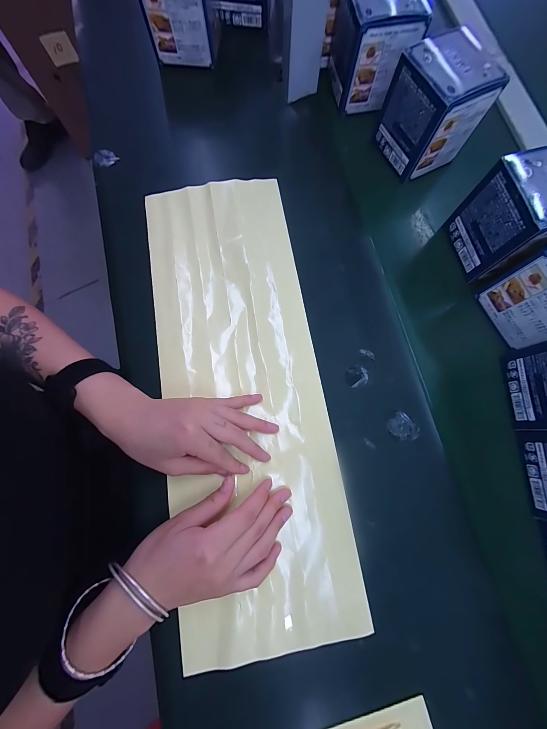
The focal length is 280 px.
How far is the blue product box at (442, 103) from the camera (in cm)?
32.1
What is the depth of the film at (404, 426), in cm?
28.8
